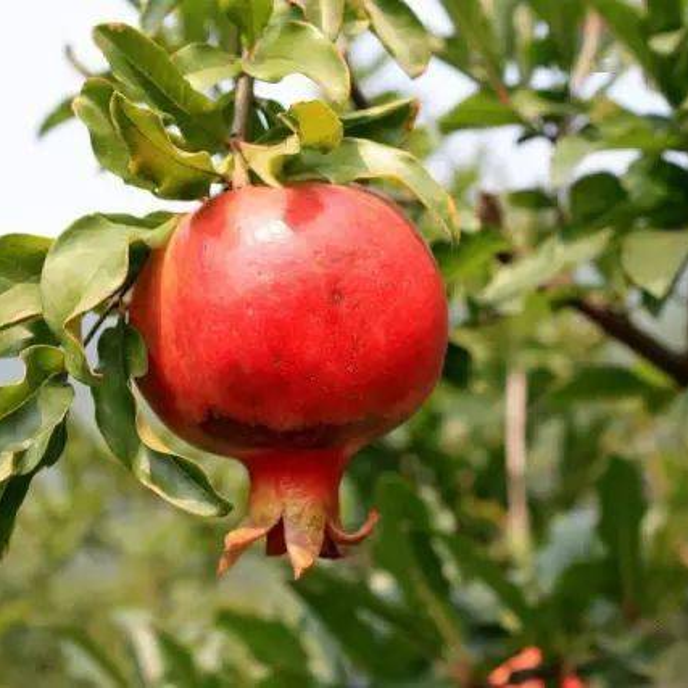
Quick check: width of the pomegranate calyx? -> 4.6 centimetres
Could you tell me how far apart the ripe pomegranate fruit @ (292, 345) and the narrow leaf @ (382, 168) really are? -> 6.6 centimetres
Width of the ripe pomegranate fruit please. -> 8.0 centimetres
